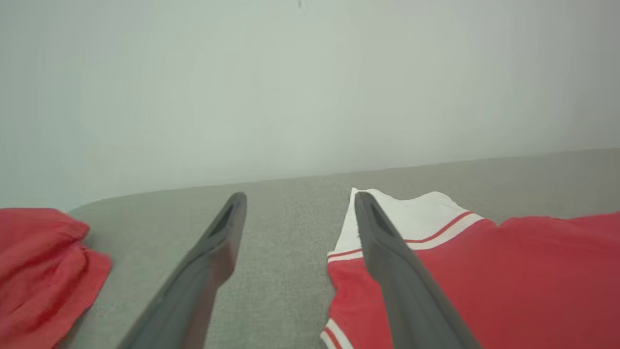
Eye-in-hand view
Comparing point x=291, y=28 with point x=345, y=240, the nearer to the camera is point x=345, y=240.
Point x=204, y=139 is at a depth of 53 cm.
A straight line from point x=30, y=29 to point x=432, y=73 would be 71 cm long.
